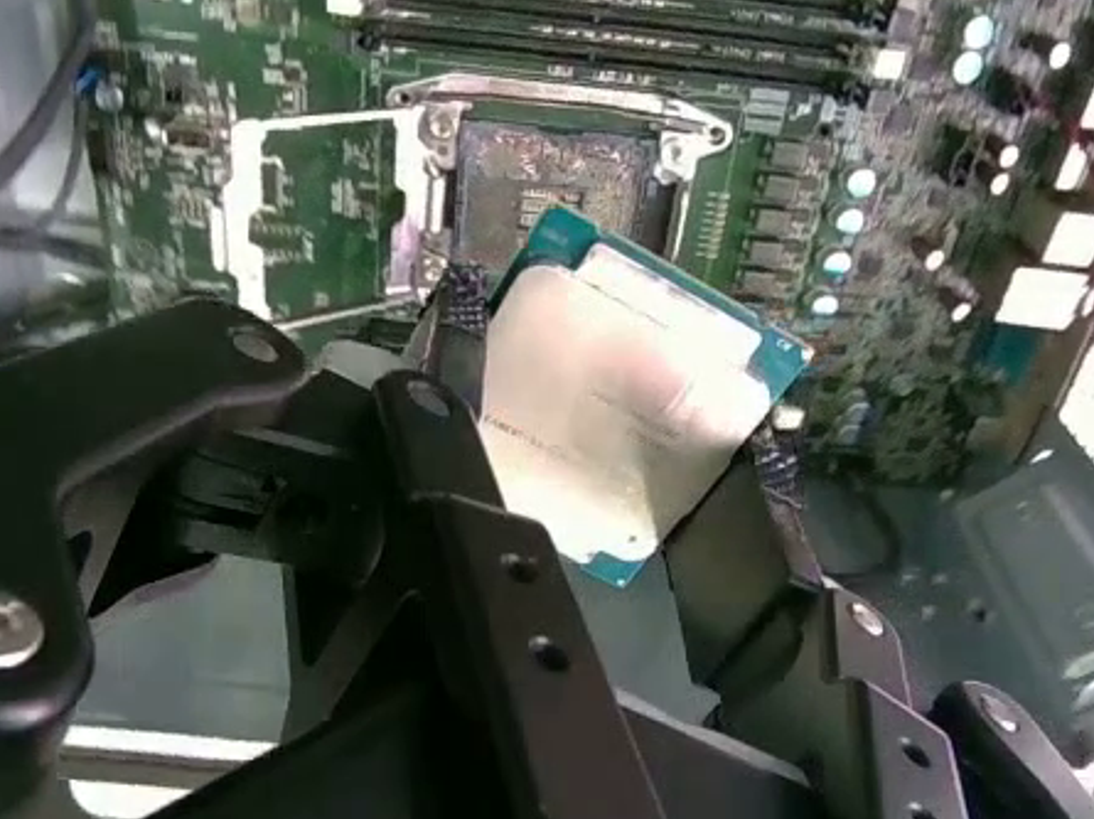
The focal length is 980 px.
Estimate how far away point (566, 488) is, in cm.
15.2
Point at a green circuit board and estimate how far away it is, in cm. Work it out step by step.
Pixel: (279, 30)
Endpoints: (99, 186), (977, 186)
Apparent size = 977 − 99 = 878 px
Actual size ≈ 27.3 cm
Depth = focal length × actual size ÷ apparent size = 980 × 27.3 ÷ 878 = 30.5 cm
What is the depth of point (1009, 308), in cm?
29.0
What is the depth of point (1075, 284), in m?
0.28
